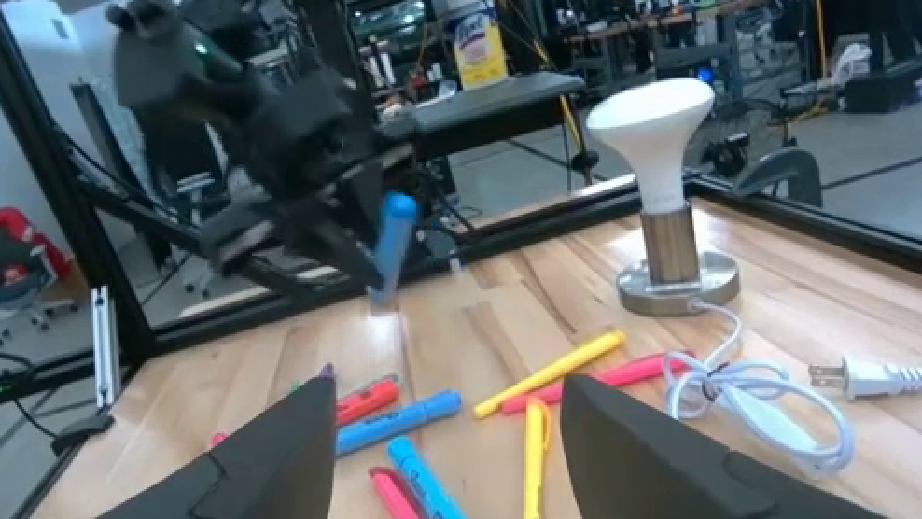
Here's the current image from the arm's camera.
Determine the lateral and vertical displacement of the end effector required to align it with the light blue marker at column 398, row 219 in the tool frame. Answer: 0.9 centimeters left, 3.4 centimeters down
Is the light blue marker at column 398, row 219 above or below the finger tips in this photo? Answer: above
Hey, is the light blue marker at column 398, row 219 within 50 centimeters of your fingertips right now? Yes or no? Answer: yes
